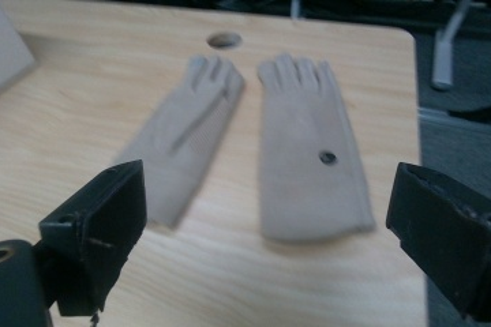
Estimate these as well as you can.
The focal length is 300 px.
1. Estimate the distance from the camera to the beige glove at 313,180. Answer in cm. Tell me briefly.
About 24.2 centimetres.
2. Jaw opening for the beige glove at 313,180 (cm)? Tell me briefly.
About 8.7 centimetres across.
